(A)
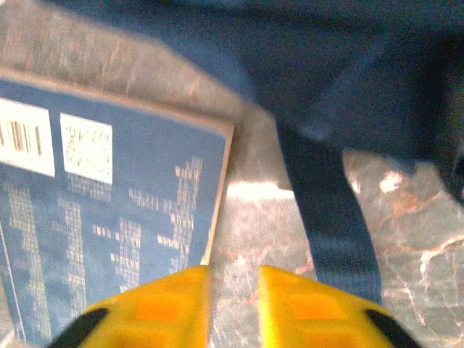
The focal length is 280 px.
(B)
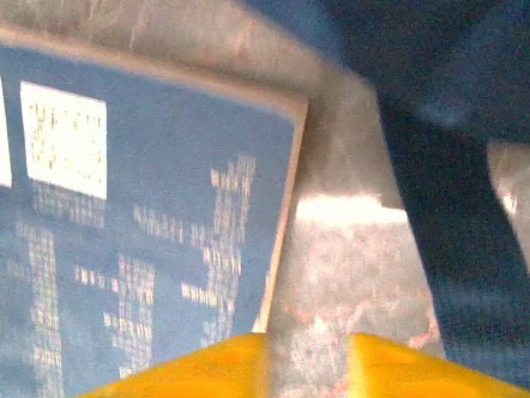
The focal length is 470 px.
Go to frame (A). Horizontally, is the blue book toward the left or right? Left.
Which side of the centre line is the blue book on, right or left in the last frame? Left.
